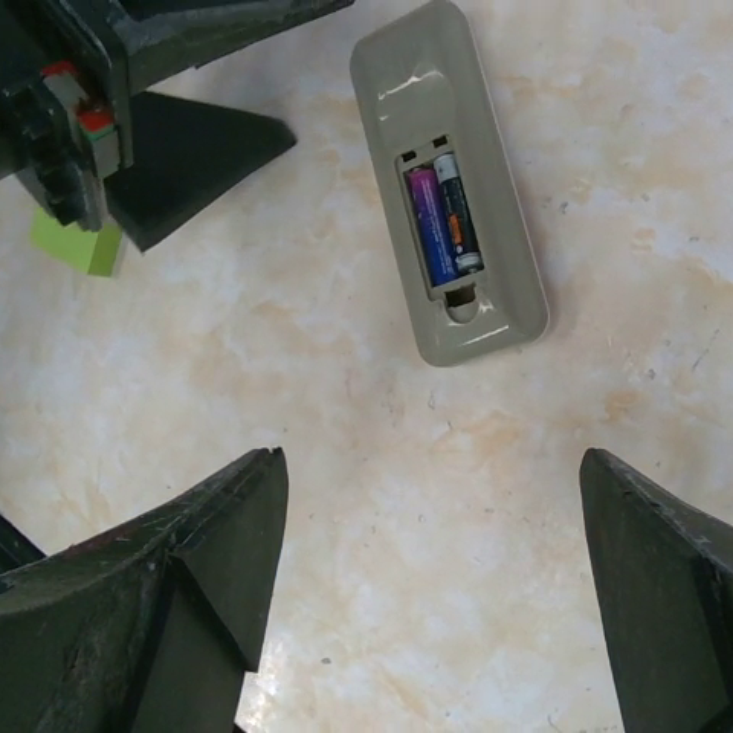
How far does the arm still need to advance before the fingertips are even with the blue battery @ (429,213), in inches? A rough figure will do. Tell me briefly.

The blue battery @ (429,213) is 5 inches ahead.

